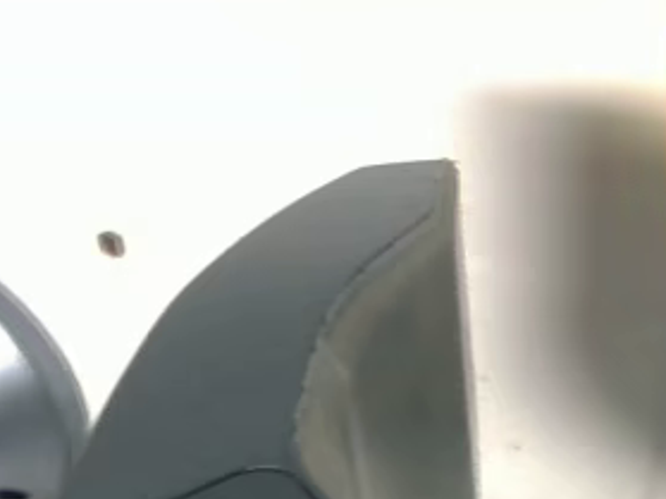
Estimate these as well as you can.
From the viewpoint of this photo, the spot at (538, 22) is eighteen centimetres away.
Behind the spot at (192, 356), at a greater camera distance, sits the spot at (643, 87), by nine centimetres.
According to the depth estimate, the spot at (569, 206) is twenty centimetres from the camera.
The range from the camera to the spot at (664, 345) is twenty-one centimetres.
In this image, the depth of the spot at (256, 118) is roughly twenty-two centimetres.
